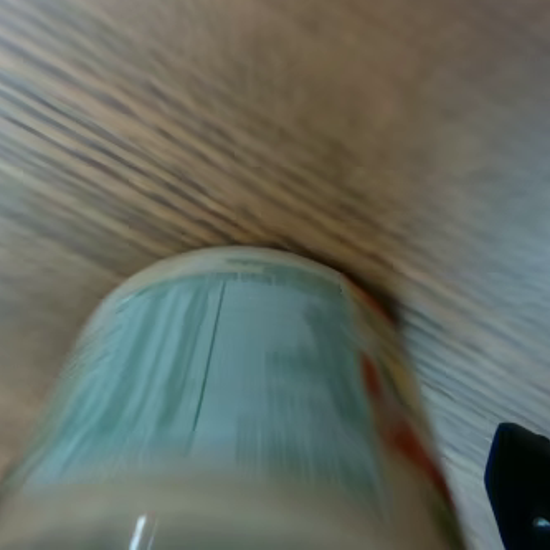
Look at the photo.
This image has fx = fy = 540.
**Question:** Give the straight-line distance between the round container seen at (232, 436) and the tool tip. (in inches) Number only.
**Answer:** 1.2

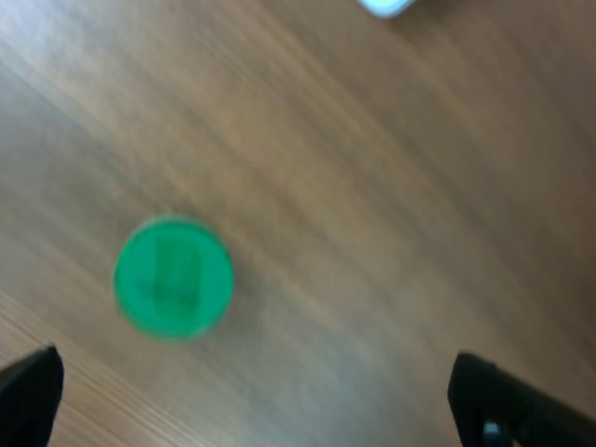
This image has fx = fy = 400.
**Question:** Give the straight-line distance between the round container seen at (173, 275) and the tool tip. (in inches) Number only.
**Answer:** 7.9

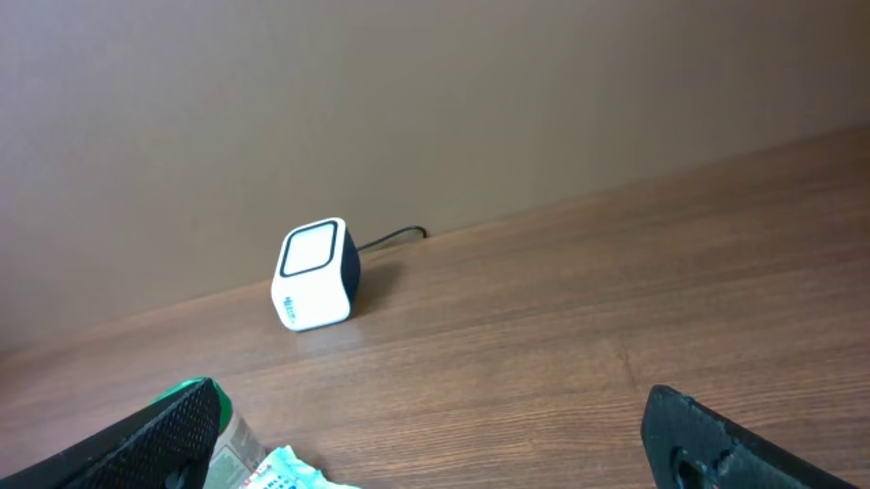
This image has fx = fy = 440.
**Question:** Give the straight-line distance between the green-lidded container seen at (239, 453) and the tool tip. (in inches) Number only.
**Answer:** 11.1

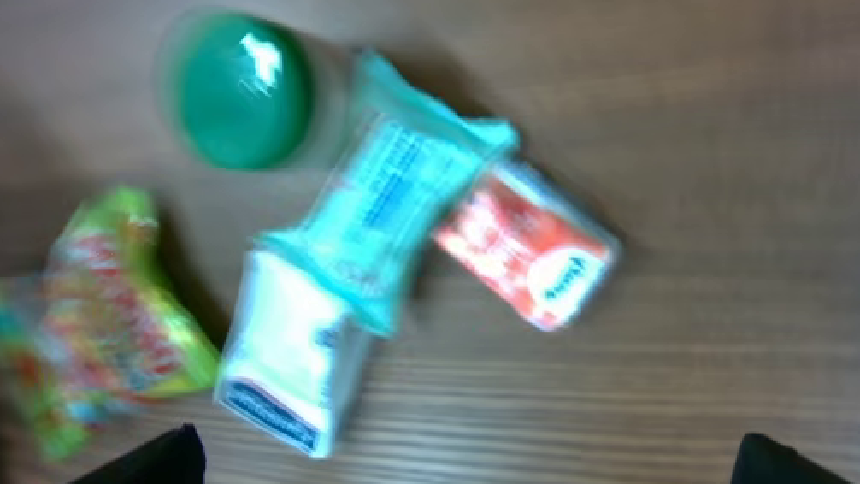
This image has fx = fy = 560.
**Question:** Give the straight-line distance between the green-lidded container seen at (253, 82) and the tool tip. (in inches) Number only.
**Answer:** 7.5

